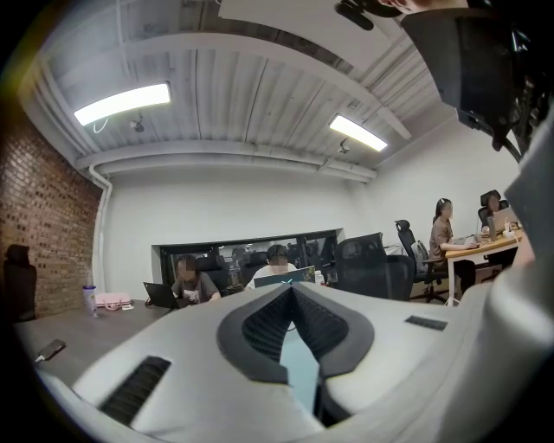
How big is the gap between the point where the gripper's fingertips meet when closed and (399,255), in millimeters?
647

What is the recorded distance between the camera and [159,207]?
1.56 m

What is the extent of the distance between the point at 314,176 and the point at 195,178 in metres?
2.32

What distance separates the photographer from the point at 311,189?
2.60m

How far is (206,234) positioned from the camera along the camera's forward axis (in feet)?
5.84

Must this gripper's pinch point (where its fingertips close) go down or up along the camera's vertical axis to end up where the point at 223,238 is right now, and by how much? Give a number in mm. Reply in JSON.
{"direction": "down", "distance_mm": 222}

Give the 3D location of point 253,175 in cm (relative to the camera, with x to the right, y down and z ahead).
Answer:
(-48.4, -79.9, 221.9)

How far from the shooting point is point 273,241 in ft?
7.34

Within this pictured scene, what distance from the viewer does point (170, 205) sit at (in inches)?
64.65

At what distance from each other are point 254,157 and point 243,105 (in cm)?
70.7

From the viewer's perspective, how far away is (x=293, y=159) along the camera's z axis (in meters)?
1.82

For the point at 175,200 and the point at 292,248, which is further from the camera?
the point at 292,248

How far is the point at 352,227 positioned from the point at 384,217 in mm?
756

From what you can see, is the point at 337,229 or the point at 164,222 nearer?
the point at 164,222

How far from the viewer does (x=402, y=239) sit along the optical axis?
119.8 centimetres

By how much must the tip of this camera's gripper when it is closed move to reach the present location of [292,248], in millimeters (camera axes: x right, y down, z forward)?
(207, 477, 2263)

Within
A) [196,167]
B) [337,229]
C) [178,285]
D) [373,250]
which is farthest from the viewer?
[337,229]

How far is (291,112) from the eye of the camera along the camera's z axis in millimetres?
1506

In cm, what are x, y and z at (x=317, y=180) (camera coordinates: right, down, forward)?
(79.7, -86.6, 271.7)

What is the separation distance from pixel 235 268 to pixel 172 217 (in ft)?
4.10

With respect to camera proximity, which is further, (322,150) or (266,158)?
(322,150)

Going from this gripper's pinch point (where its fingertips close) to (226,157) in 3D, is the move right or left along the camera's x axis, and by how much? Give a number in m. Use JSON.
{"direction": "left", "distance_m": 0.743}

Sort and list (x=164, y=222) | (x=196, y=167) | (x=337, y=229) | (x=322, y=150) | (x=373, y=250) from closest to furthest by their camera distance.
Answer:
(x=373, y=250), (x=164, y=222), (x=196, y=167), (x=322, y=150), (x=337, y=229)

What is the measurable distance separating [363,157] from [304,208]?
1.92m

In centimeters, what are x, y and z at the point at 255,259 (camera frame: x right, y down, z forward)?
(-30.2, 47.7, 154.2)

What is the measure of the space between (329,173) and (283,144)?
97.3 cm

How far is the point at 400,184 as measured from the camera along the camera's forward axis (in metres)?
2.09
